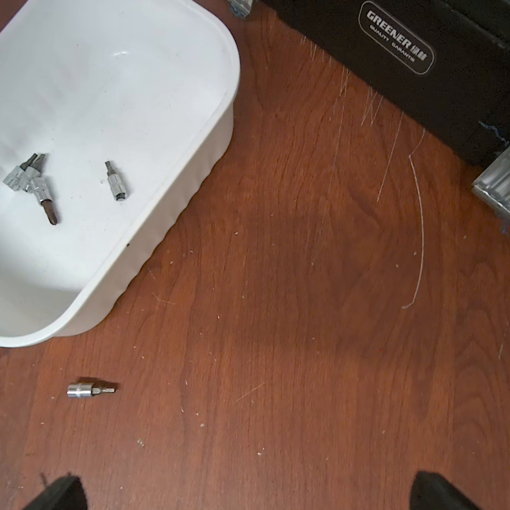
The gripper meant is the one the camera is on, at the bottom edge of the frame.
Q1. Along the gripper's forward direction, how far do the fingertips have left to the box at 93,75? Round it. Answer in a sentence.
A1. Along where the gripper points, the separation between its tips and the box at 93,75 is 28 centimeters.

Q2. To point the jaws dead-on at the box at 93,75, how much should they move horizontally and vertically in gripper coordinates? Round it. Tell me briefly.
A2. Move 14 centimeters left and 12 centimeters up.

